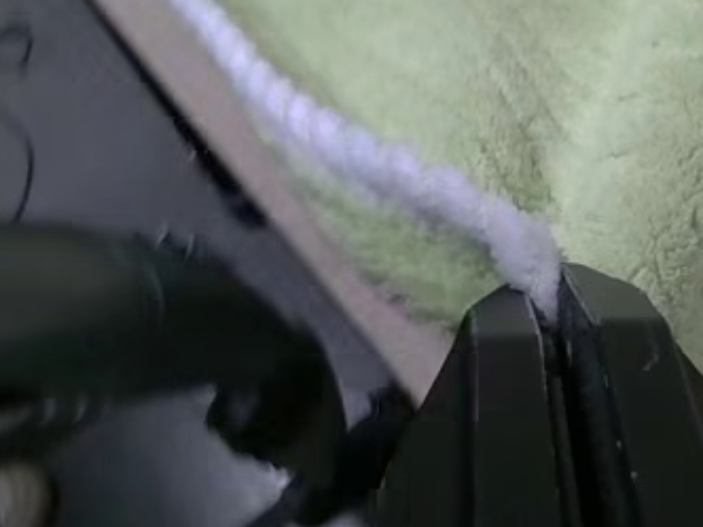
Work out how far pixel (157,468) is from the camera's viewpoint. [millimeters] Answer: 909 mm from the camera.
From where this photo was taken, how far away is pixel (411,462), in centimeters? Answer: Estimated at 6.6 cm.
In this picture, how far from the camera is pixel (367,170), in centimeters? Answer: 10.3 cm or so.
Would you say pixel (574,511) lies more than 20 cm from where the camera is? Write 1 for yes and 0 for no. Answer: 0
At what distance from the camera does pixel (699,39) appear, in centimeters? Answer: 12.3 cm or so.
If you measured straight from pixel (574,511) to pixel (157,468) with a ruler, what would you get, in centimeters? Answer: Roughly 89.3 cm.
